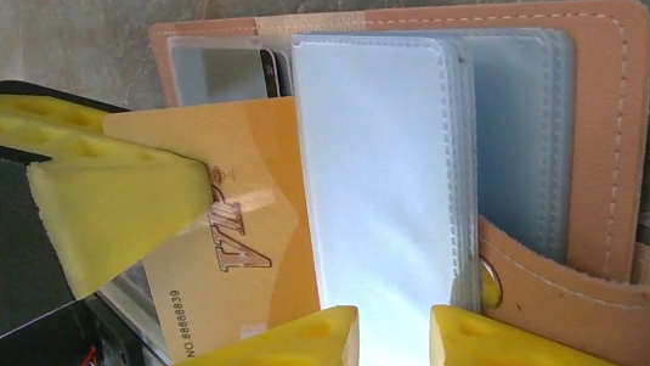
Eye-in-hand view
is the open card holder at (x=608, y=106) left of the gripper?
(A) Yes (B) No
B
Which way across the photo must the gold card at (x=232, y=229) be dragged so that it reaches the open card holder at (x=608, y=106)? Choose right or left.
(A) left (B) right
B
From the camera's viewpoint, does the gold card at (x=232, y=229) sit closer or farther than the open card holder at (x=608, y=106)?
(A) farther (B) closer
A
In the displayed image, does the open card holder at (x=608, y=106) lie down or up relative to the gold card at (x=232, y=229)?
(A) down (B) up
B
